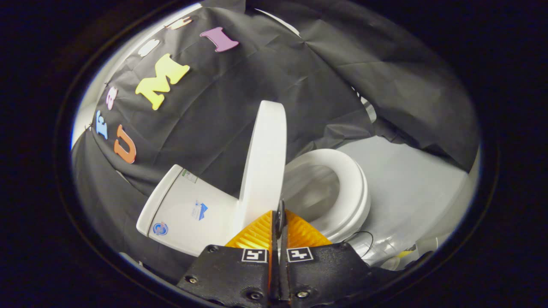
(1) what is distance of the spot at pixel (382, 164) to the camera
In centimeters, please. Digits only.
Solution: 56.5
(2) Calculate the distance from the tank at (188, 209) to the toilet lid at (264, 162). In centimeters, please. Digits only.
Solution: 42.0
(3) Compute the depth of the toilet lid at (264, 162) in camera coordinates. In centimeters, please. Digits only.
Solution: 12.9
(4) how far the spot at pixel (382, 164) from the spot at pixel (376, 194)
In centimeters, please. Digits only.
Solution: 19.9
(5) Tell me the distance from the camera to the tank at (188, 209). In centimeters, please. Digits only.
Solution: 35.8
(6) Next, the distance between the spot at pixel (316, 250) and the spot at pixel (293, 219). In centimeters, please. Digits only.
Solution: 5.5
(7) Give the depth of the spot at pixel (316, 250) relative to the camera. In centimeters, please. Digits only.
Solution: 6.3
